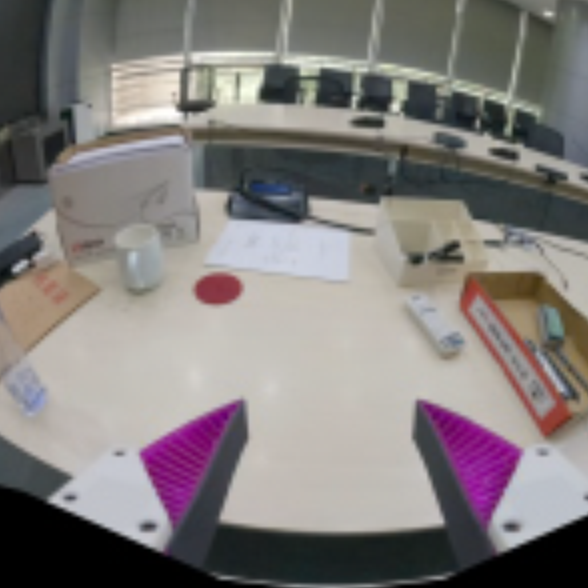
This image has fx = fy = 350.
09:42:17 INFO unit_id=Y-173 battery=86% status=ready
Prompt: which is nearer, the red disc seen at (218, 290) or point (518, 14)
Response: The red disc seen at (218, 290)

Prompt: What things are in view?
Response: A mug, a red disc, papers, a remote control, several boxes, a clear bottle, tables, chairs and a gripper with two jaws are in view.

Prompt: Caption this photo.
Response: Gripper over a meeting room table

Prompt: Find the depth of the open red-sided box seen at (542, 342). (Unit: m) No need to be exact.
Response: 0.5 m

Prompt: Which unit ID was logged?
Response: Y-173

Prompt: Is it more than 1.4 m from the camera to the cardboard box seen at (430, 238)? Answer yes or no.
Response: No

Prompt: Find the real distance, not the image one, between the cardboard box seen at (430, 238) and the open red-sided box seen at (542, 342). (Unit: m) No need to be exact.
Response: 0.3 m

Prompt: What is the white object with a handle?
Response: It is a mug.

